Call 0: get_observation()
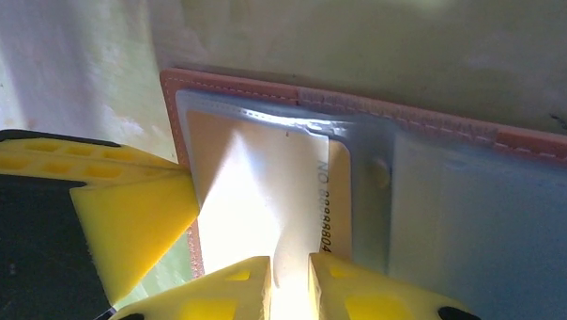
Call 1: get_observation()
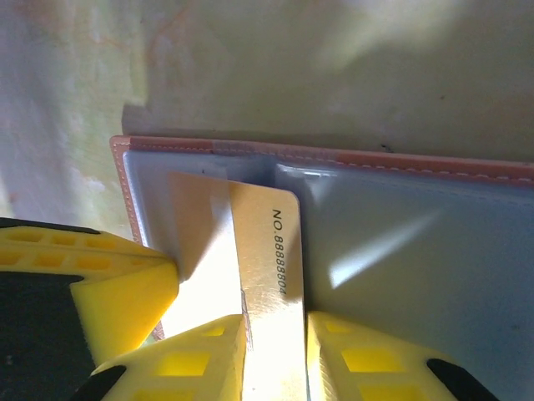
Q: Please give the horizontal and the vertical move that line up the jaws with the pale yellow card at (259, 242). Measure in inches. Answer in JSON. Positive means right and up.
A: {"right_in": -0.2, "up_in": 0.8}
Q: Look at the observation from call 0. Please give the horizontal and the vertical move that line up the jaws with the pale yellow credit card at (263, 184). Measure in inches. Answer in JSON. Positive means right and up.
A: {"right_in": -0.3, "up_in": 0.6}
